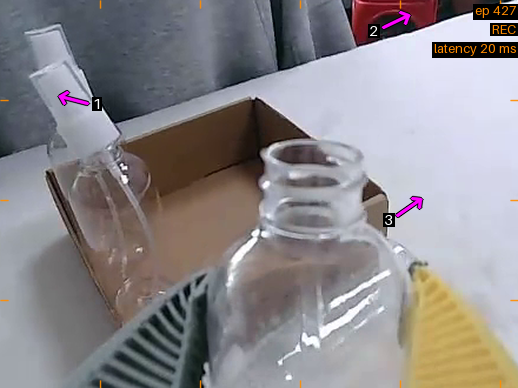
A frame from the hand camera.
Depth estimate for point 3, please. 39.1 cm
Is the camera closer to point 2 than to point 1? no
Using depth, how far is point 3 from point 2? 111.6 cm
